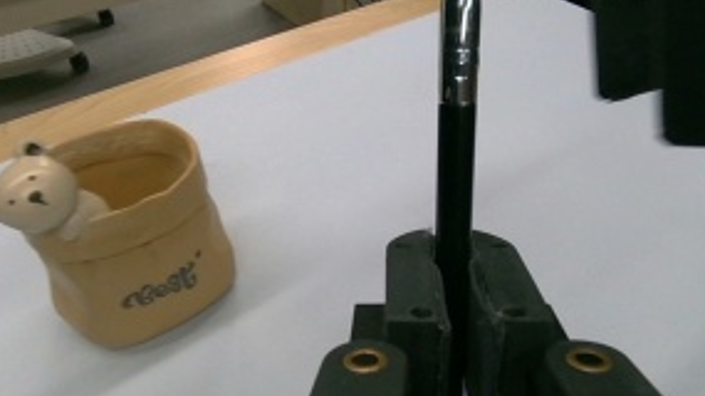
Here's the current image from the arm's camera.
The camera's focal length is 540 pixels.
> Scanning the photo from its right edge to its left, does the centre come after or before the tan cup at (142, 256)?
before
> If this image were projected onto a see-through screen, is the tan cup at (142, 256) on the right or left for viewers on the projector's side?
left
